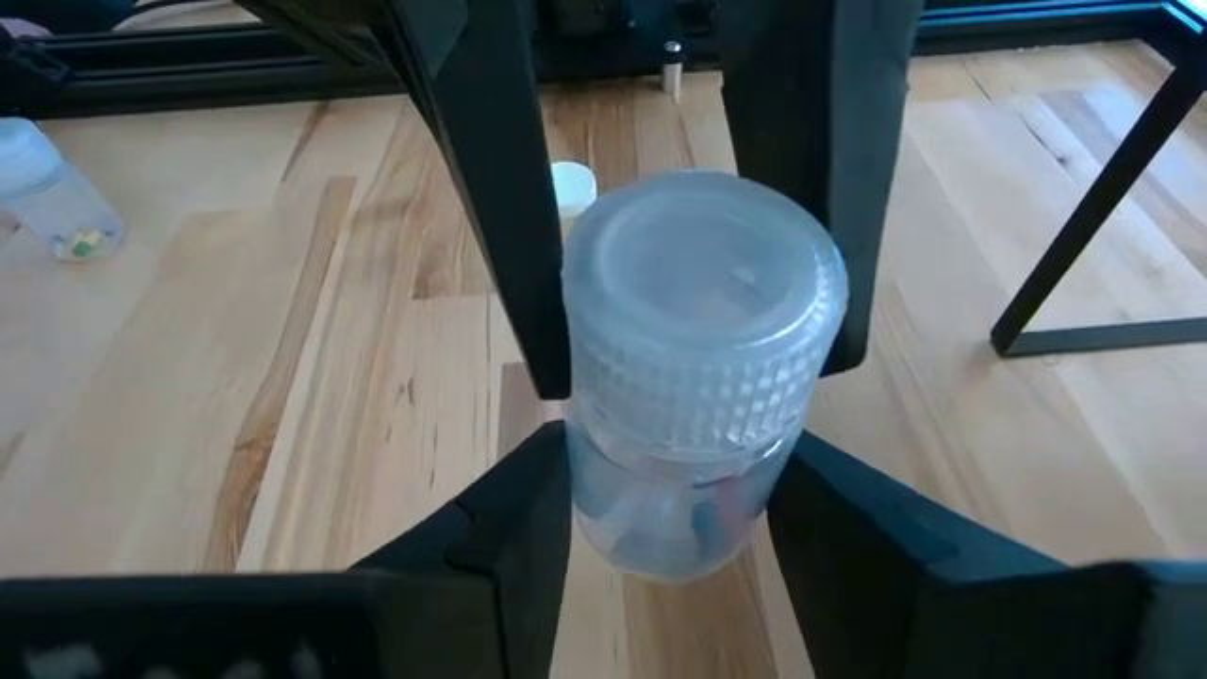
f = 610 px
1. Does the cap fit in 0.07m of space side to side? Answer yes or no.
Yes.
